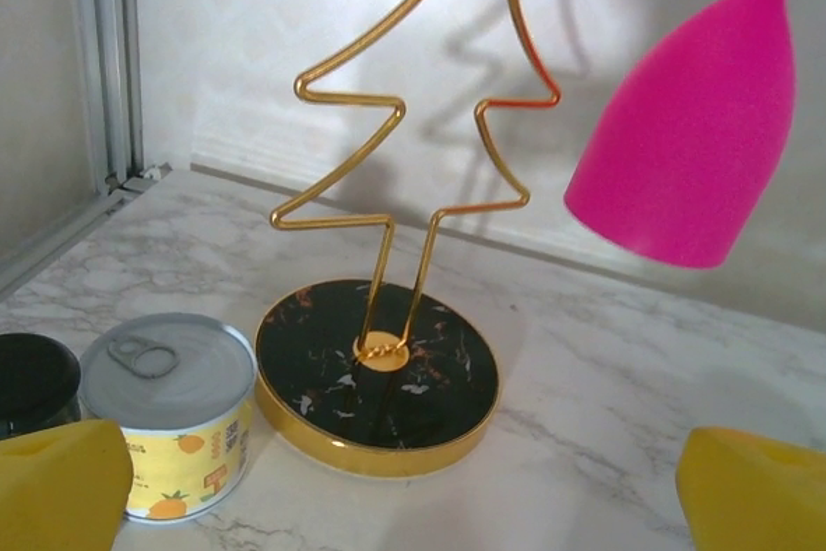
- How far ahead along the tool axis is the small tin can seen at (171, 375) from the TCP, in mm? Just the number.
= 118
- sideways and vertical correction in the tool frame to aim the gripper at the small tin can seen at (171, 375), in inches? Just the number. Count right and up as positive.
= [-4.0, -3.2]
